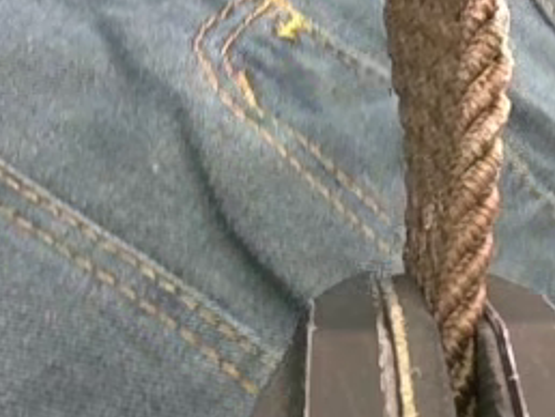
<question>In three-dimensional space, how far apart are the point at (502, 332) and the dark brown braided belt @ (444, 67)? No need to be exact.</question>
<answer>1 inch</answer>
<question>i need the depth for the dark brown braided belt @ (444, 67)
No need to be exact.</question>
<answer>3 inches</answer>
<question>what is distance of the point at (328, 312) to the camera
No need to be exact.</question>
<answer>3 inches</answer>
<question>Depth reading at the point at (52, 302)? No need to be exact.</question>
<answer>6 inches</answer>
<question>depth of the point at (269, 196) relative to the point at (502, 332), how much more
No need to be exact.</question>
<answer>4 inches</answer>
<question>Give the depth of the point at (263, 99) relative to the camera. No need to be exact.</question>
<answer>8 inches</answer>
